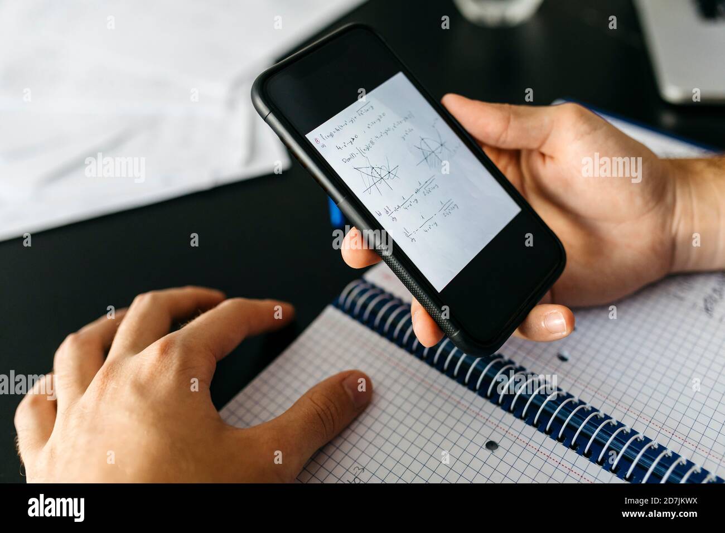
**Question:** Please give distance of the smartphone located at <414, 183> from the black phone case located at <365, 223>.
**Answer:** approx 0.03m

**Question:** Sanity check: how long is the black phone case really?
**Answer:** I'd guess 0.13m.

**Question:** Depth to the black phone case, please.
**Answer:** The black phone case sits about 0.30m away.

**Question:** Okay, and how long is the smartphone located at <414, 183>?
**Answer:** It measures roughly 0.13m.

